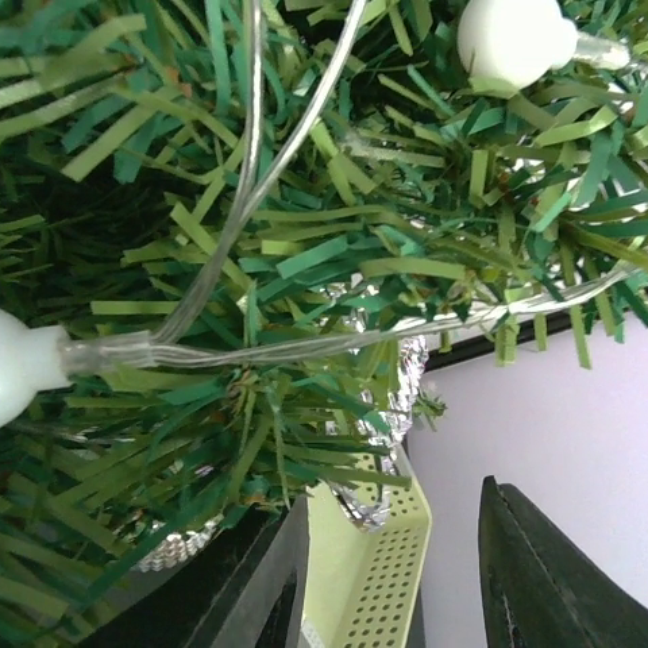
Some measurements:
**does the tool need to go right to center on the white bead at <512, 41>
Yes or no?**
Yes.

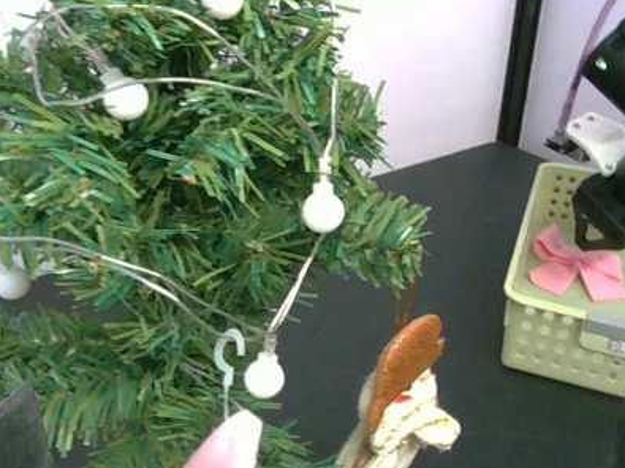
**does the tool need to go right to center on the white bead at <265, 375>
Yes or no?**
No.

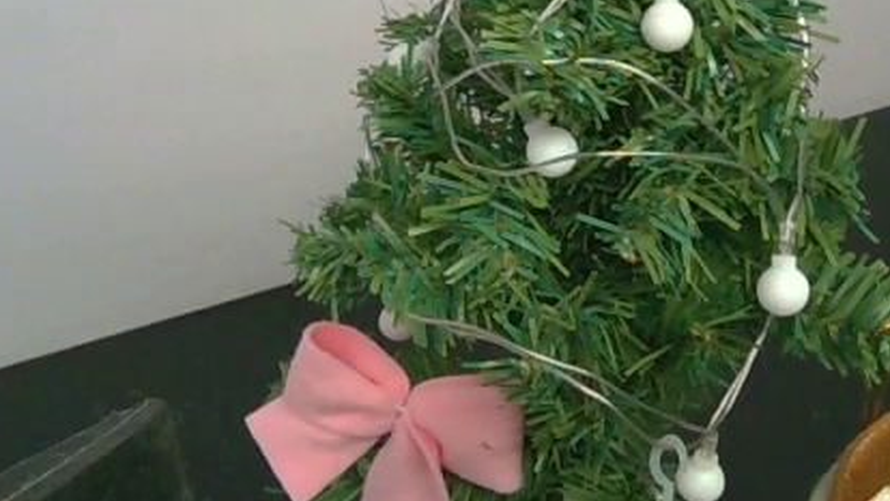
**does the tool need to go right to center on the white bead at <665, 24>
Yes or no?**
Yes.

